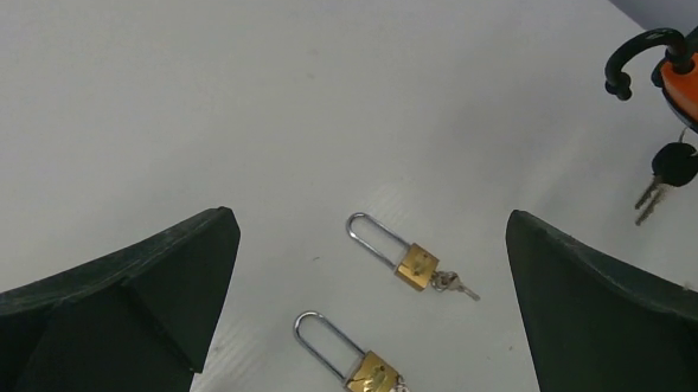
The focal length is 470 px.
Compared with the jaws, the black-headed key at column 678, row 162 is off to the right.
The approach-axis offset between the TCP and the black-headed key at column 678, row 162 is 10.3 cm.
